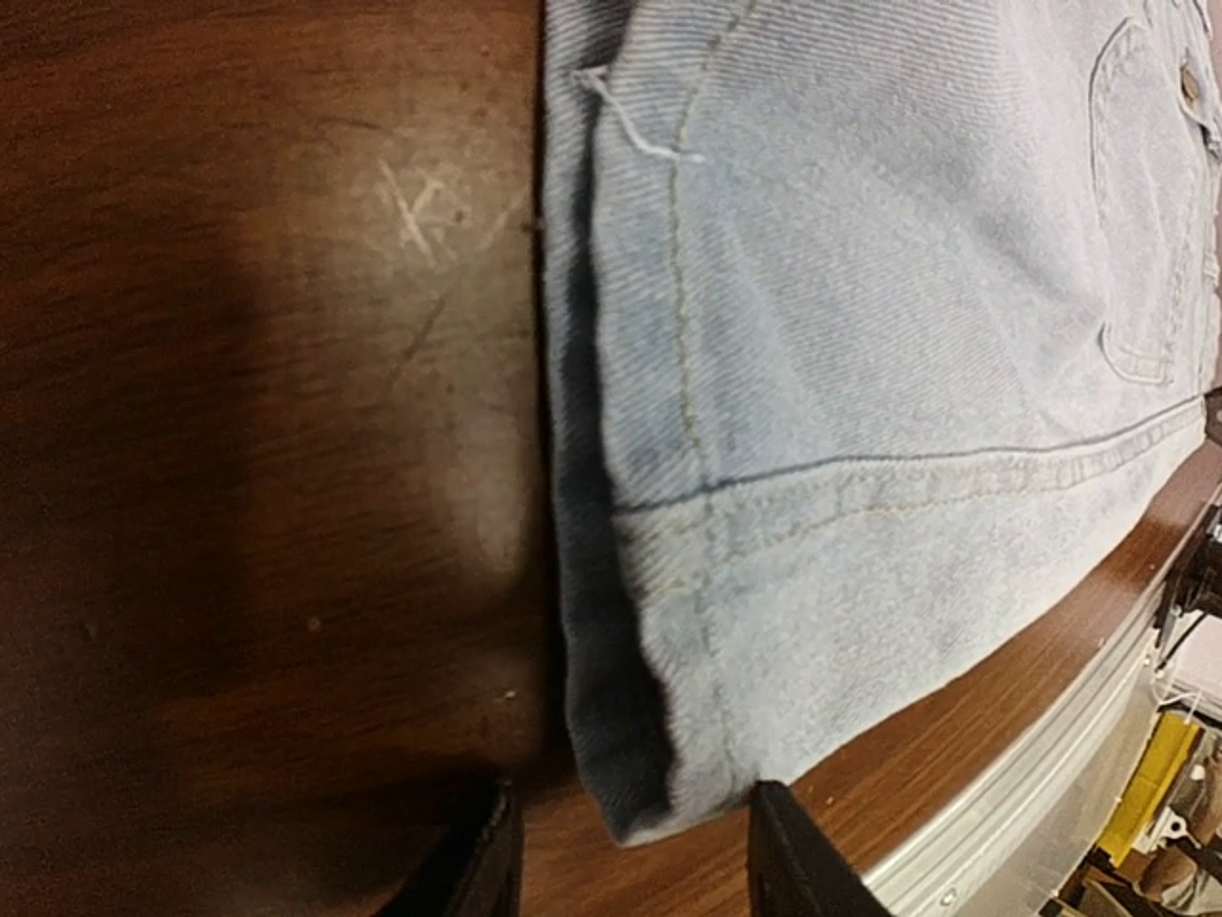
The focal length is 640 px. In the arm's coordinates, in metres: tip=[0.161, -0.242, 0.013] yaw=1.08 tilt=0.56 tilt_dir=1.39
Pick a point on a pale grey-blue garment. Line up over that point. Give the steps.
Pale grey-blue garment: at (881, 277)
Going straight down, the gripper lands at: (620, 796)
Offset right in the picture: about 0.052 m
Offset up in the picture: about 0.082 m
Picture right, in the arm's axes = (cos(yaw), sin(yaw)) = (cos(1.08), sin(1.08)) = (0.471, 0.882)
Picture up, in the arm's axes = (-sin(yaw), cos(yaw)) = (-0.882, 0.471)
Move = offset right * picture right + offset up * picture up = 0.052 * (0.471, 0.882) + 0.082 * (-0.882, 0.471) = (-0.048, 0.084) m
Goal = tip + move = (0.161, -0.242) + (-0.048, 0.084) = (0.113, -0.158) m
Distance to move = sqrt((-0.048)^2 + 0.084^2) = 0.097 m
Lined up already (within 0.02 m)? 0.097 >= 0.02, so no
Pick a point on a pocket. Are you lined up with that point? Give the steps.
Pocket: at (1135, 214)
Going straight down, the gripper lands at: (620, 796)
Offset right in the picture: about 0.208 m
Offset up in the picture: about 0.124 m
Picture right, in the arm's axes = (cos(yaw), sin(yaw)) = (cos(1.08), sin(1.08)) = (0.471, 0.882)
Picture up, in the arm's axes = (-sin(yaw), cos(yaw)) = (-0.882, 0.471)
Move = offset right * picture right + offset up * picture up = 0.208 * (0.471, 0.882) + 0.124 * (-0.882, 0.471) = (-0.011, 0.242) m
Goal = tip + move = (0.161, -0.242) + (-0.011, 0.242) = (0.150, 0.000) m
Distance to move = sqrt((-0.011)^2 + 0.242^2) = 0.242 m
Lined up (within 0.02 m)? 0.242 >= 0.02, so no
